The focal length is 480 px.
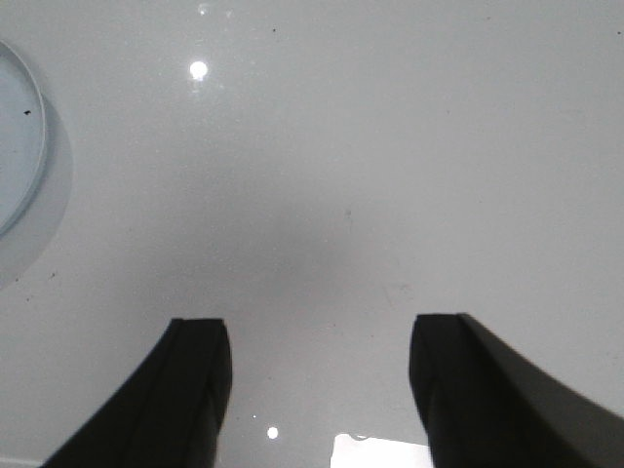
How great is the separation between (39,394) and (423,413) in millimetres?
286

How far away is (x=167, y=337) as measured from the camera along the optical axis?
0.101 metres

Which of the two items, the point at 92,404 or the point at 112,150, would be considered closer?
the point at 92,404

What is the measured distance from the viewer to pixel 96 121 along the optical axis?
34.5cm

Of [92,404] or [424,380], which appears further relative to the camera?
[92,404]

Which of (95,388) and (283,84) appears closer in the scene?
(95,388)

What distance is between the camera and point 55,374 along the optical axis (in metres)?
0.306

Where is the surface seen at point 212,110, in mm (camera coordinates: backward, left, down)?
(-348, 70, -81)

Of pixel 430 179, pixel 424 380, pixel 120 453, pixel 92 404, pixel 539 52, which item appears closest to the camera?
pixel 120 453

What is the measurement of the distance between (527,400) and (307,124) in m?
0.290

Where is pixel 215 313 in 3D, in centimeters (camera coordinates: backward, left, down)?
(-31.6, 6.1, 6.0)

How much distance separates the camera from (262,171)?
0.339 metres

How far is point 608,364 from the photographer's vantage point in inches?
12.30

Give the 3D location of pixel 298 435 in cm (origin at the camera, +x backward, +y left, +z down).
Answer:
(-29.9, 0.6, 13.2)

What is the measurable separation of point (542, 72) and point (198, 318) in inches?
11.89

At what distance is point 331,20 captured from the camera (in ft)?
1.202

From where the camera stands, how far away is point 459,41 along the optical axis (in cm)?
36.4

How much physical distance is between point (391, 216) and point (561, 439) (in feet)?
0.879

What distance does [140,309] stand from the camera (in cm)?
31.6

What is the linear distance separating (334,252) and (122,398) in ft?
0.817

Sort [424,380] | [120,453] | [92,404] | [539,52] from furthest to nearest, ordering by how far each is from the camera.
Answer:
[539,52]
[92,404]
[424,380]
[120,453]

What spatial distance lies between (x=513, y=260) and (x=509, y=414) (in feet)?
0.886

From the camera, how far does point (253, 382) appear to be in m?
0.306
